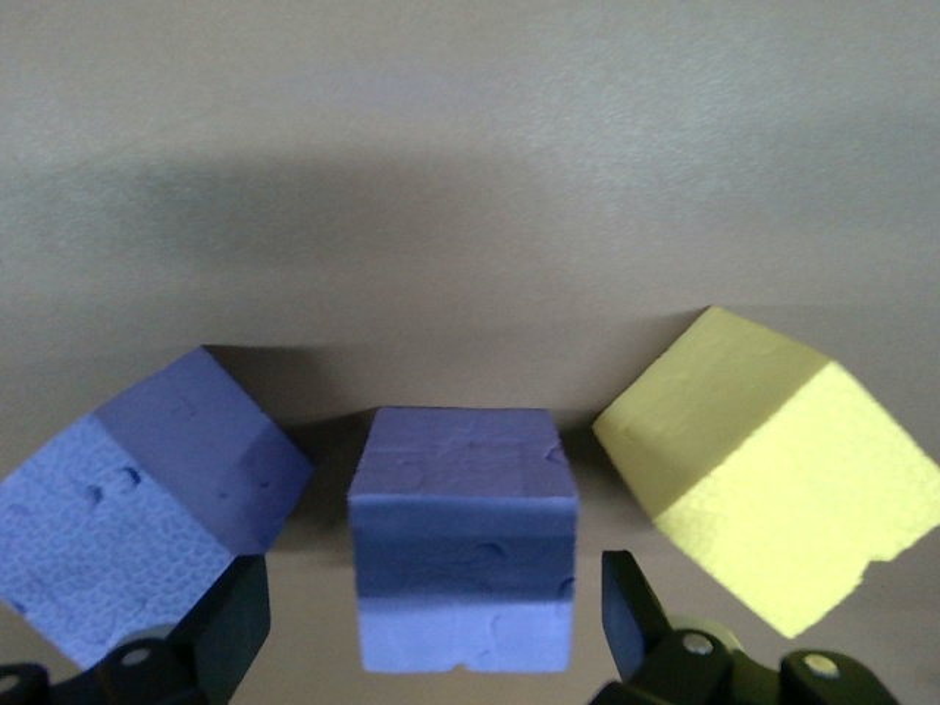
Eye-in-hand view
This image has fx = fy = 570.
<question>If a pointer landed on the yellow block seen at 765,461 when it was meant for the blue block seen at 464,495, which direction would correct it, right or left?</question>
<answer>Left.</answer>
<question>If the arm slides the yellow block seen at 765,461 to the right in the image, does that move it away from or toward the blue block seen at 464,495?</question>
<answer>Away from.</answer>
